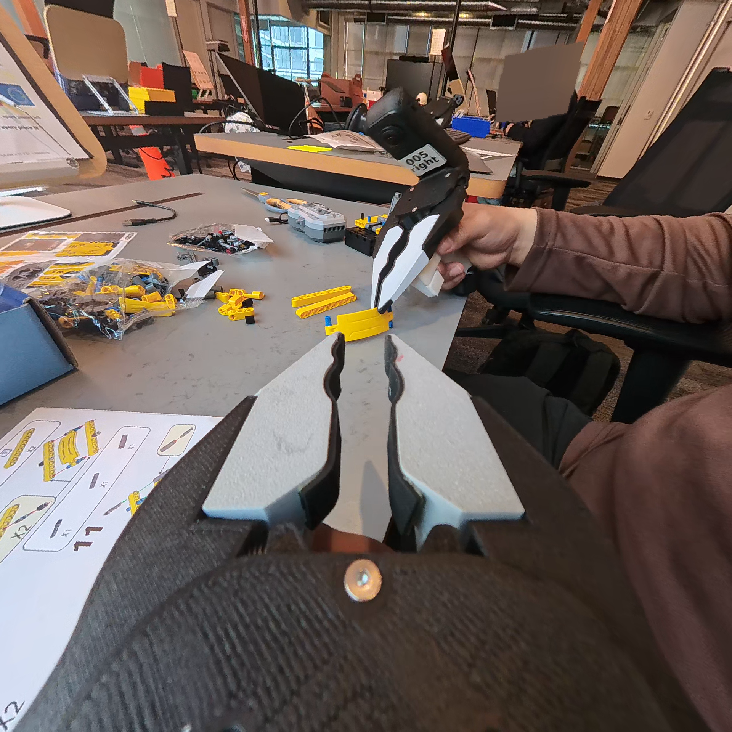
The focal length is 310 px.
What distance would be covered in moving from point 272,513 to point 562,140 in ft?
10.54

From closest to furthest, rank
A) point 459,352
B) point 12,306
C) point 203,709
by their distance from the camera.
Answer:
1. point 203,709
2. point 12,306
3. point 459,352

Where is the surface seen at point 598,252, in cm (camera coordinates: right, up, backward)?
(24.8, 12.1, -32.8)

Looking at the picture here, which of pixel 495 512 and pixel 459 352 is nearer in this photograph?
pixel 495 512

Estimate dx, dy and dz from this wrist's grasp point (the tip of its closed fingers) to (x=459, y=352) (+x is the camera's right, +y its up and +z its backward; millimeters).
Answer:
(433, 48, -1275)

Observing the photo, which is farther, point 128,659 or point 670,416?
point 670,416

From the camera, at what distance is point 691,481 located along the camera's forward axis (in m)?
0.17

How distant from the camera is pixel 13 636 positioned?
11.2cm

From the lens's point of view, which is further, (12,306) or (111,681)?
(12,306)

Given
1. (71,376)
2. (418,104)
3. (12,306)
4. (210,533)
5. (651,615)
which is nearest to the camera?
(210,533)

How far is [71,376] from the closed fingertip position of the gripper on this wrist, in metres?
0.22

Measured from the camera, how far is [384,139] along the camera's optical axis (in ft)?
0.91

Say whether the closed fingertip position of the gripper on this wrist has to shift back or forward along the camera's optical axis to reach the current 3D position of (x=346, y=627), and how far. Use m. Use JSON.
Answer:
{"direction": "back", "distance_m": 0.108}

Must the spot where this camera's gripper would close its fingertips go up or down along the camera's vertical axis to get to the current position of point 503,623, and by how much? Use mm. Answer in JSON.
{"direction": "down", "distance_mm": 53}

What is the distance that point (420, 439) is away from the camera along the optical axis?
8.0 centimetres

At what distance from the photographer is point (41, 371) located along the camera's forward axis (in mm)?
207

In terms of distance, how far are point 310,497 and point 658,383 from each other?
0.48 meters

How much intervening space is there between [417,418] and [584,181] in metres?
1.44

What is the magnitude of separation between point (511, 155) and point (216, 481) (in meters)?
1.18

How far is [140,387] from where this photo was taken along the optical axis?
0.719 ft

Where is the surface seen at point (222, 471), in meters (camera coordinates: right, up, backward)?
(-0.033, -0.025, -0.072)

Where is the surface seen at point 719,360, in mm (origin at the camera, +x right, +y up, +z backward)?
(377, 6, -328)

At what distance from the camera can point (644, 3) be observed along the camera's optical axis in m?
4.36

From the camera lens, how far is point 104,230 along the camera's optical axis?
1.459ft

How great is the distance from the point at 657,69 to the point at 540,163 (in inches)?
189.49

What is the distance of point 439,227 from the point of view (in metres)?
0.27

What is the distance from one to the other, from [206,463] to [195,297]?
10.90 inches
